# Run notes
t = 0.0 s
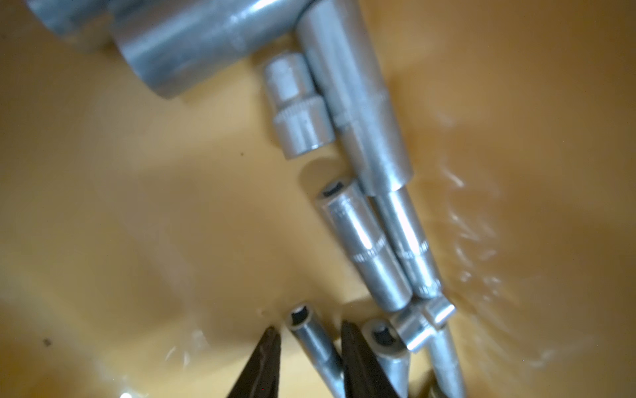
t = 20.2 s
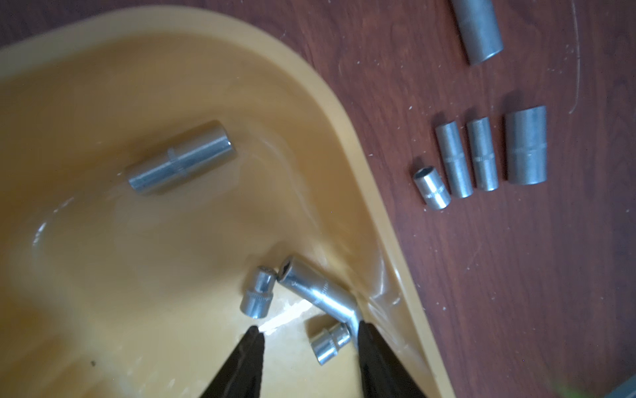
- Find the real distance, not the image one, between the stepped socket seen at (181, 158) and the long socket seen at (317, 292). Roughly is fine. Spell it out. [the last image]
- ten centimetres
